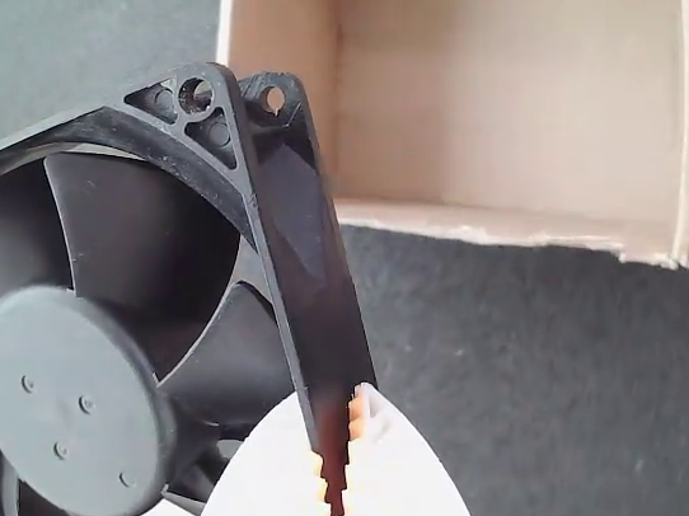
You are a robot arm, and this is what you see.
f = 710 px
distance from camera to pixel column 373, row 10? It's about 31.6 centimetres away.
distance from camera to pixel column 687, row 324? It's about 26.8 centimetres away.
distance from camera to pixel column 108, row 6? It's about 39.6 centimetres away.
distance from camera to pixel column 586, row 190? It's about 28.1 centimetres away.
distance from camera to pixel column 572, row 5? It's about 27.3 centimetres away.
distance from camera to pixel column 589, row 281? It's about 28.8 centimetres away.
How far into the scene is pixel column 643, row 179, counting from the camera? Close to 26.8 centimetres.
